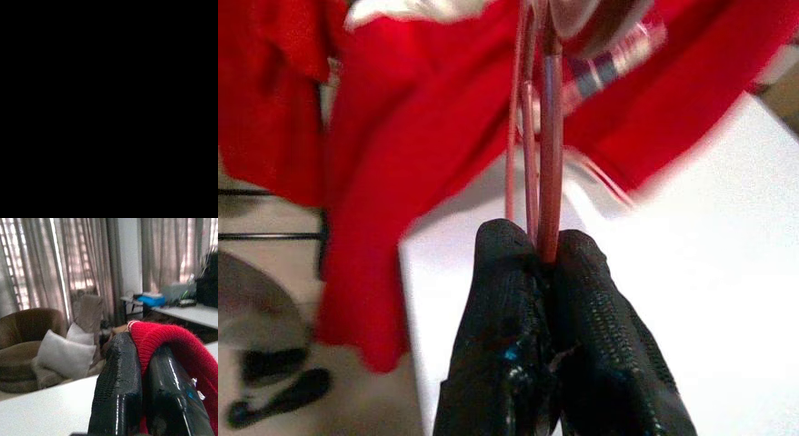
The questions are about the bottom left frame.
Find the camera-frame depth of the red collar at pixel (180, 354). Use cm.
7.9 cm.
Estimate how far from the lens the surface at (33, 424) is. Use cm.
48.2 cm.
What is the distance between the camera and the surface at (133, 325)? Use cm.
8.2 cm.
